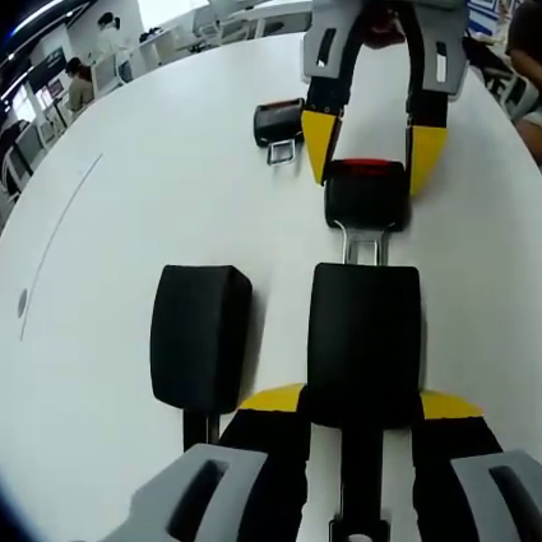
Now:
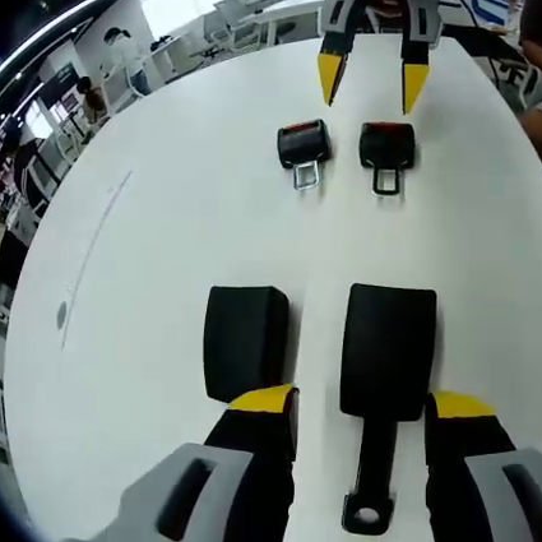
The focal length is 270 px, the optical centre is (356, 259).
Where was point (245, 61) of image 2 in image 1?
[231, 50]
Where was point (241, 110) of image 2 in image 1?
[220, 94]
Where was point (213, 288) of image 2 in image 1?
[166, 267]
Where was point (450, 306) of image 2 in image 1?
[438, 297]
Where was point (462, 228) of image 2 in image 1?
[449, 215]
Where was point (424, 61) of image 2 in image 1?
moved
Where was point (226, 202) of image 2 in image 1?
[194, 181]
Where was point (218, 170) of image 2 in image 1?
[190, 150]
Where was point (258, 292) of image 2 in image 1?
[216, 272]
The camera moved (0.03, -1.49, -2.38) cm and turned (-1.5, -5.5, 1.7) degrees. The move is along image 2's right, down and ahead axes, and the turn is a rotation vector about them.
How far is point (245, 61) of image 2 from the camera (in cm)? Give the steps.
Same point in image 1: (231, 50)
Lens distortion: too large to triangulate
Depth by eye ≈ 46.0 cm
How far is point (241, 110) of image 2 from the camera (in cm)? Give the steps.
Same point in image 1: (220, 94)
Lens distortion: too large to triangulate
Depth by eye ≈ 32.3 cm
